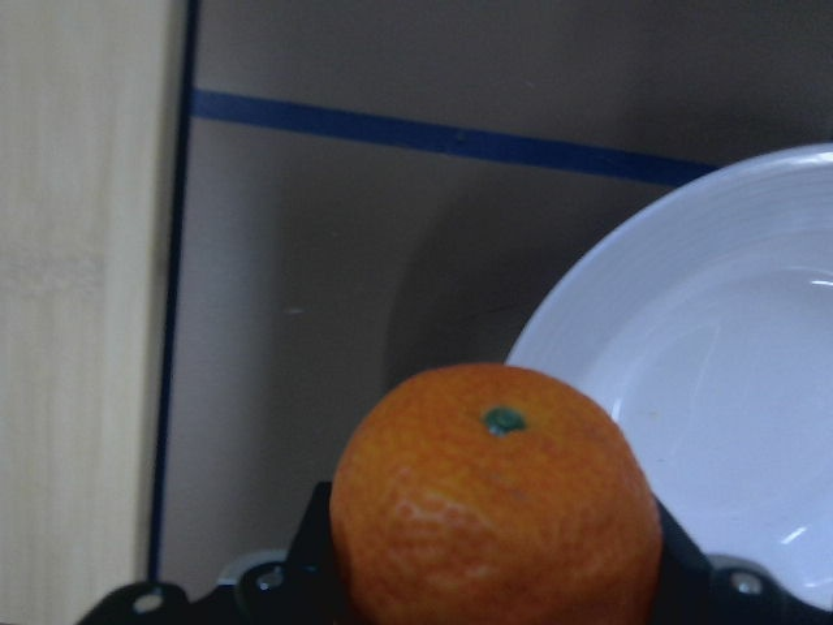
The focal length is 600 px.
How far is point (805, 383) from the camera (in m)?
0.239
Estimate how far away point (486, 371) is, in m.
0.146
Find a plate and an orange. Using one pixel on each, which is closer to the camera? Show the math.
Plate: pixel (693, 322), depth ≈ 22.4 cm
Orange: pixel (492, 500), depth ≈ 12.0 cm
Comparison: 12.0 < 22.4
Closer to the camera: orange
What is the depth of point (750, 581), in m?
0.105
